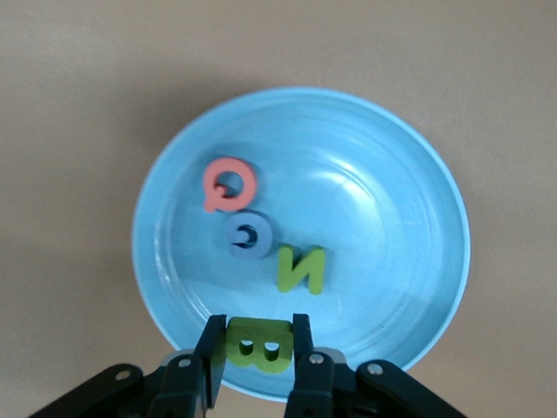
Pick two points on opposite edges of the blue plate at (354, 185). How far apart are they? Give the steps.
Actual span ≈ 19.0 cm
Edge pixels: (137, 206), (469, 242)
Apparent span = √((469 − 137)² + (242 − 206)²) = 334 px
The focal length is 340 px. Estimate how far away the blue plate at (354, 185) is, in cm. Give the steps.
Depth = focal length × actual span ÷ apparent span = 340 × 19.0 ÷ 334 = 19.3 cm
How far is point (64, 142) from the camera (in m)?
0.215
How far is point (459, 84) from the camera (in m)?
0.191
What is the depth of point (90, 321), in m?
0.245
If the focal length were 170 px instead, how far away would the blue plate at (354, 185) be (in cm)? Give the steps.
Depth = focal length × actual span ÷ apparent span = 170 × 19.0 ÷ 334 = 9.7 cm
